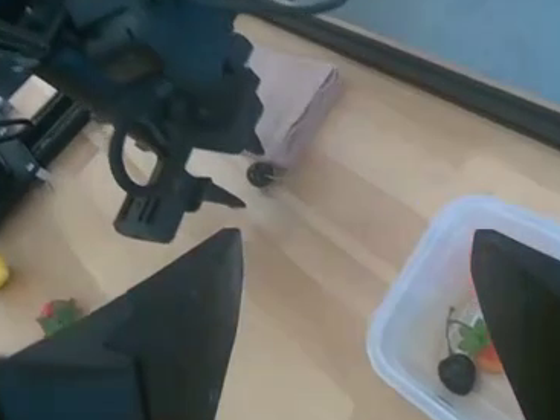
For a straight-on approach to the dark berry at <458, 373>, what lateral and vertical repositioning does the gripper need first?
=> 79 mm right, 178 mm down
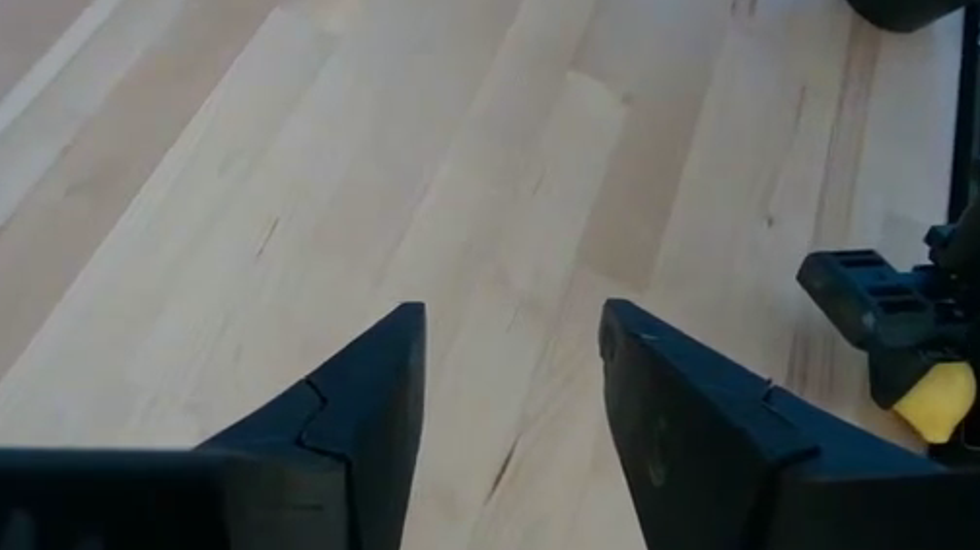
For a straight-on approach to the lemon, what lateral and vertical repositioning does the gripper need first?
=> 259 mm right, 149 mm down
